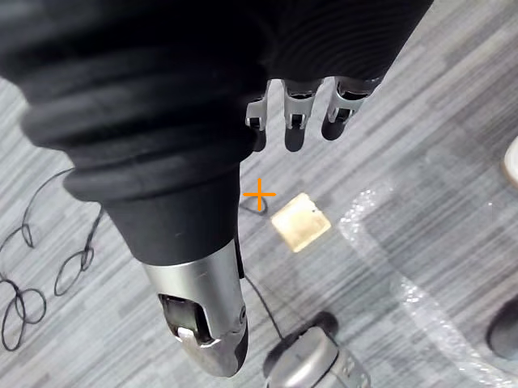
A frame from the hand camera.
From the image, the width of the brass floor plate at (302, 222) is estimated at 0.114 m.
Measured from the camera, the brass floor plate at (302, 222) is 0.608 m away.
